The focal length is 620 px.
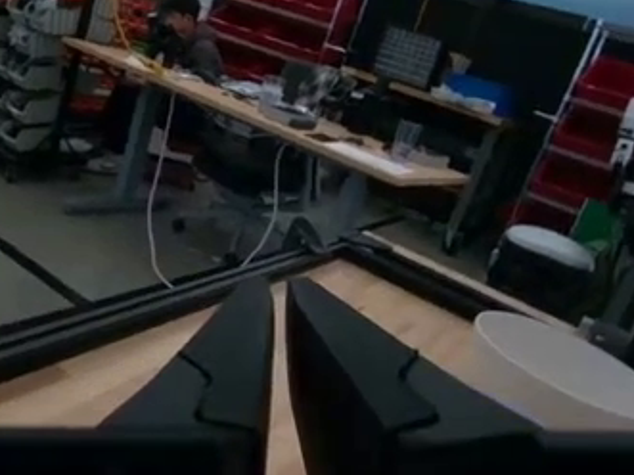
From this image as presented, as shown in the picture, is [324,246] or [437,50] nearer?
[324,246]

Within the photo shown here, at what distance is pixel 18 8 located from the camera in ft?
9.125

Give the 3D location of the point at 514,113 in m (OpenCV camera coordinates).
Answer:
(1.210, -0.776, 4.043)

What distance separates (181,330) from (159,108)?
2.477m

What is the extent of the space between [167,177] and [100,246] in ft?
2.846

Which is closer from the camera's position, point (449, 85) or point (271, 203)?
point (271, 203)

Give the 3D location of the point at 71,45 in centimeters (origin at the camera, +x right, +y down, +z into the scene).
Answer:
(-111.6, -87.7, 265.6)

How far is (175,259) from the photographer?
258.1cm

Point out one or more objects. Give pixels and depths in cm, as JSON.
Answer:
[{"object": "table", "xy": [217, 98], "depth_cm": 224.6}]

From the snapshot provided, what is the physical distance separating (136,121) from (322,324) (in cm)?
283.8

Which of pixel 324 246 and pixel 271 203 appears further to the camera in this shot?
pixel 271 203

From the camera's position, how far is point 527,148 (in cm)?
405.6

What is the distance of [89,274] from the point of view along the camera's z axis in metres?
2.172

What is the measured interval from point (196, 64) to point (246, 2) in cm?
145.4

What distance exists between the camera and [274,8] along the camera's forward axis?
12.922 ft

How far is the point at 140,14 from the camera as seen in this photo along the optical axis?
3213 millimetres

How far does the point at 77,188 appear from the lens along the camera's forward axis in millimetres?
2934

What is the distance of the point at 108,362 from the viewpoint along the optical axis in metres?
0.419
